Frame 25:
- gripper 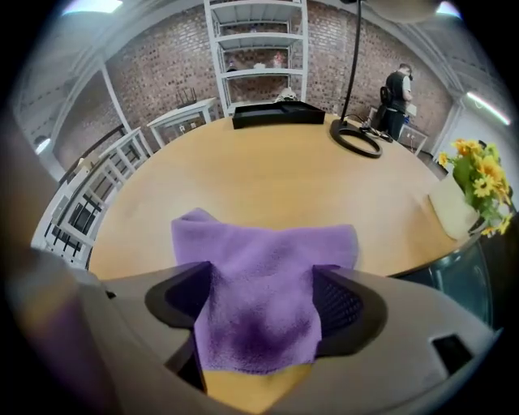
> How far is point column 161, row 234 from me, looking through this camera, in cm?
The depth is 13.4 centimetres.
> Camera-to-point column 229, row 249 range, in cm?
That's 10.9 centimetres.
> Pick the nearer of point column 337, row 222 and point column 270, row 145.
Point column 337, row 222 is in front.
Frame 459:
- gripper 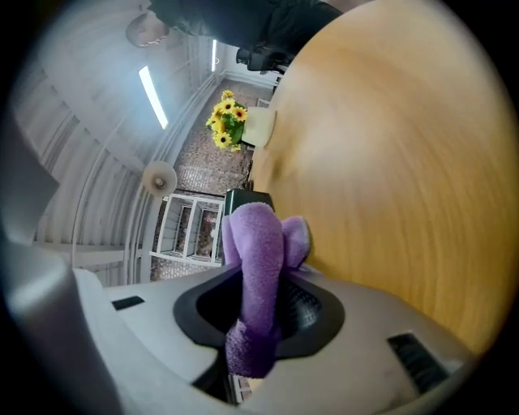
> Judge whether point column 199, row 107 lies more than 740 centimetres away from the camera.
no
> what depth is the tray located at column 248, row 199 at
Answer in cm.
Its depth is about 21.1 centimetres.
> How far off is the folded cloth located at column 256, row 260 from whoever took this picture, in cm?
I'd estimate 8.7 centimetres.
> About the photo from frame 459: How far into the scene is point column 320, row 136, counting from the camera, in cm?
10.3 centimetres.
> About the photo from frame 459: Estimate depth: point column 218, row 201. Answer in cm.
192.3 centimetres or so.
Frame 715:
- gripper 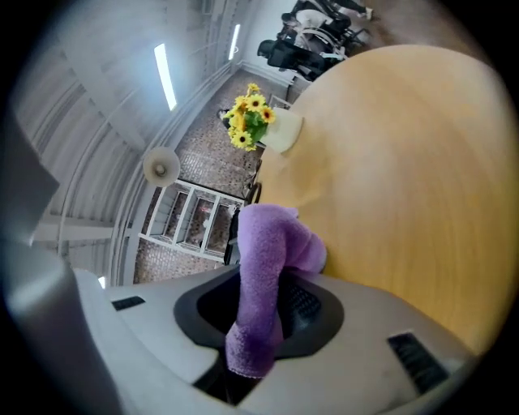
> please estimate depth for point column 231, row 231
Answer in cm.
79.8 centimetres.
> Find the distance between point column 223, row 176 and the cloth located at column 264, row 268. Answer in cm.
Close to 274.3 centimetres.
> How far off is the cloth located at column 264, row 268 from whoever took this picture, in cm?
It's about 8.0 centimetres away.
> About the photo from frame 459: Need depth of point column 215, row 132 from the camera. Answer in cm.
The camera is 32.1 centimetres from point column 215, row 132.
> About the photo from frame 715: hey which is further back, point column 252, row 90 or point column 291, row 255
The farther one is point column 252, row 90.
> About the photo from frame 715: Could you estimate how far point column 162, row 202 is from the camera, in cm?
Its depth is about 164.4 centimetres.
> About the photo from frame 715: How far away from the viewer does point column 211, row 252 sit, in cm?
The depth is 222.6 centimetres.
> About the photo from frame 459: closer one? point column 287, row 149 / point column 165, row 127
Closer: point column 287, row 149
